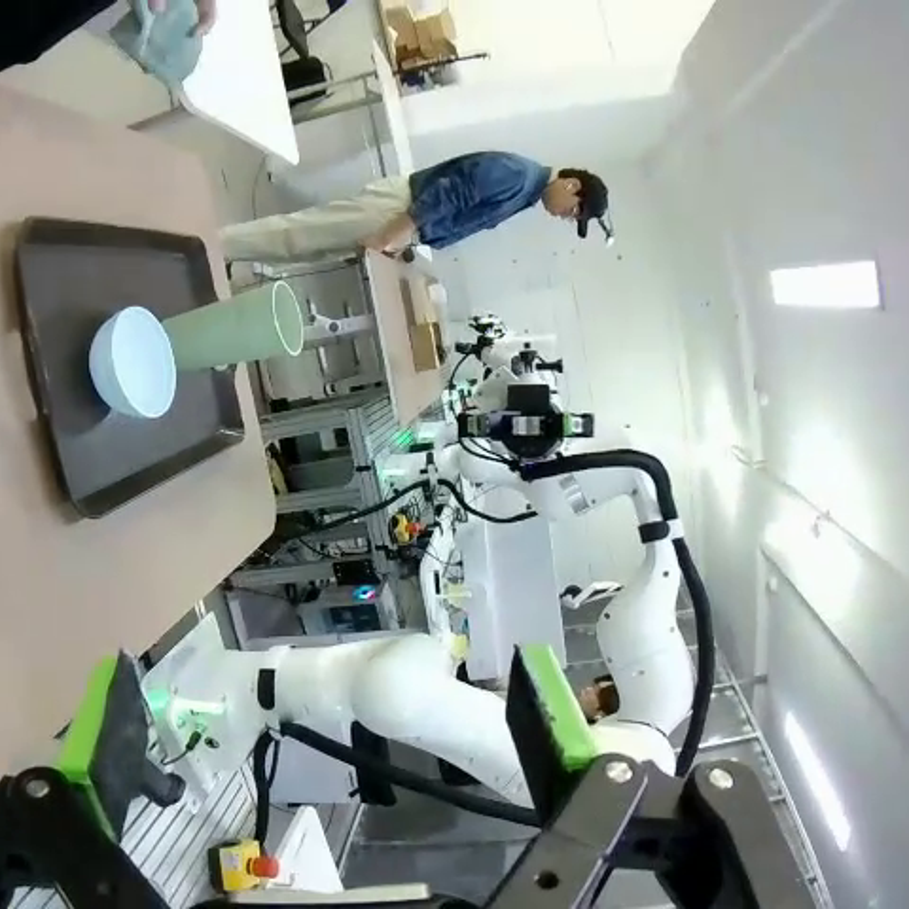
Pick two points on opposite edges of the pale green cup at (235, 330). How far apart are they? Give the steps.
Physical size ≈ 7.1 cm
Edge pixels: (226, 301), (246, 360)
Apparent size = √((246 - 226)² + (360 - 301)²) = 62 px
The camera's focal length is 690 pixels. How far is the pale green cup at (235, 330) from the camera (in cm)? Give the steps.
Distance = focal length · physical size / apparent size = 690 · 7.1 / 62 = 79.0 cm
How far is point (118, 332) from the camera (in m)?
0.615
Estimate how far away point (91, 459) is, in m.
0.641
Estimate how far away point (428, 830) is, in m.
3.527
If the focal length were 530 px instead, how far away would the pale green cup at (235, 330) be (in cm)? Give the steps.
Distance = focal length · physical size / apparent size = 530 · 7.1 / 62 = 60.7 cm
